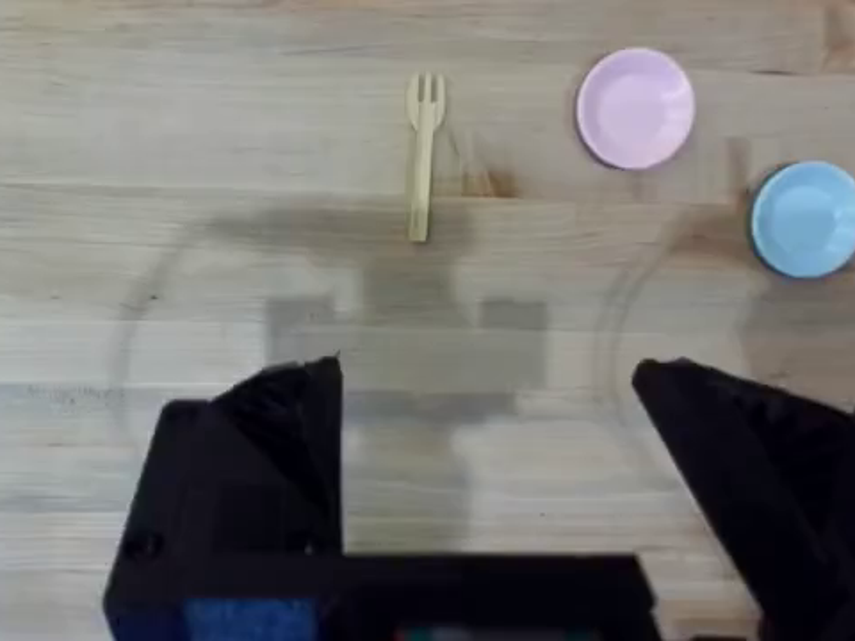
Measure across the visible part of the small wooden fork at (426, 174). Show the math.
Physical size ≈ 11.1 cm
Opposite edges: (426, 73), (426, 239)
Size in pixels = 239 - 73 = 166 px
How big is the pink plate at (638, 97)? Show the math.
Physical size ≈ 7.8 cm
Opposite edges: (635, 48), (635, 168)
Size in pixels = 168 - 48 = 120 px
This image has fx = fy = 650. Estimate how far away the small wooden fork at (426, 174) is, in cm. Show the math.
Depth = focal length · physical size / size in pixels = 650 · 11.1 / 166 = 43.5 cm
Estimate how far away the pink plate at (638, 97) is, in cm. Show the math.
Depth = focal length · physical size / size in pixels = 650 · 7.8 / 120 = 42.2 cm
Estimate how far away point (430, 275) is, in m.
0.453
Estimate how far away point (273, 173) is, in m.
0.444
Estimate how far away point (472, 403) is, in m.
0.462
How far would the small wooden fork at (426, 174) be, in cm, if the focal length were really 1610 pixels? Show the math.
Depth = focal length · physical size / size in pixels = 1610 · 11.1 / 166 = 107.7 cm
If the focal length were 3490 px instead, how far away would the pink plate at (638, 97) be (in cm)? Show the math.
Depth = focal length · physical size / size in pixels = 3490 · 7.8 / 120 = 226.8 cm
